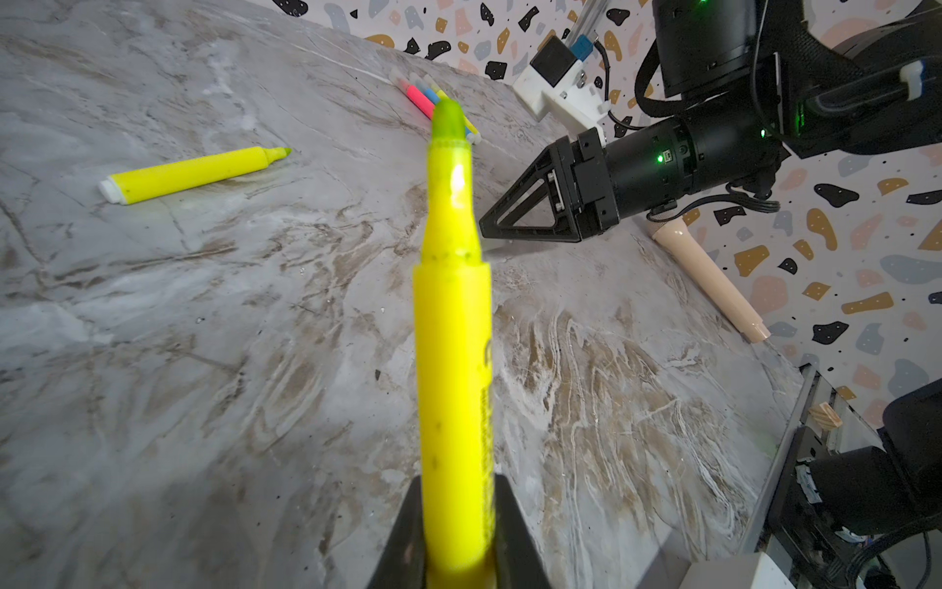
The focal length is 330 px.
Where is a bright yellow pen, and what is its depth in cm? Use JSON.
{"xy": [453, 327], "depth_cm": 5.5}
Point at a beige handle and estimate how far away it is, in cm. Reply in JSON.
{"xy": [708, 275], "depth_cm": 50.1}
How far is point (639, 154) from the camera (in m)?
0.240
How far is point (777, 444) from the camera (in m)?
0.371
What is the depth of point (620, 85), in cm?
69.5
